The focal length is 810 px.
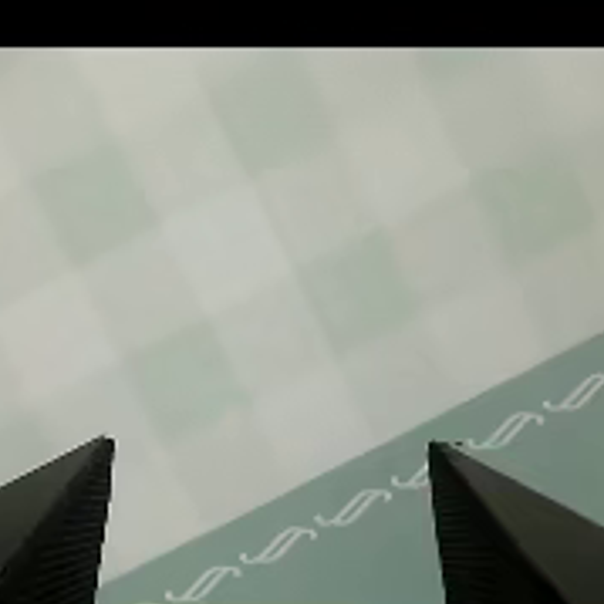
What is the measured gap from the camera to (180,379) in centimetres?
32.3

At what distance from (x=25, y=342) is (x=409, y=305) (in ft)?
0.505

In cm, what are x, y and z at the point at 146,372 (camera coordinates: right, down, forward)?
(-6.2, 2.8, 32.3)

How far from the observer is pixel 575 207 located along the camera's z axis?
0.327 m

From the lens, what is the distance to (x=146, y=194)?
0.317 meters

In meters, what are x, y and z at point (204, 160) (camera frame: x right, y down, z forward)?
(-0.038, -0.055, 0.318)

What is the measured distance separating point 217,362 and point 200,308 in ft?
0.074

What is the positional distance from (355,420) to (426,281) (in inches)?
2.47

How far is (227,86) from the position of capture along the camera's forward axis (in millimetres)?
316

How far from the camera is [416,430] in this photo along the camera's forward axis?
0.330 m

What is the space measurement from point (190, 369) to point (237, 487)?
52 millimetres

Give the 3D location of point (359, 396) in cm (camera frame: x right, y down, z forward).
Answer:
(2.3, 3.8, 32.8)

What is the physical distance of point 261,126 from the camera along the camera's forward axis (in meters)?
0.318

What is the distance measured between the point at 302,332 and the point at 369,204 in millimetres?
57

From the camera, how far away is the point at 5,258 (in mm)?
316

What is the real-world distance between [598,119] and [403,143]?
0.254 ft

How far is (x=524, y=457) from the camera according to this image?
0.334m

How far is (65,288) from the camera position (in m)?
0.318
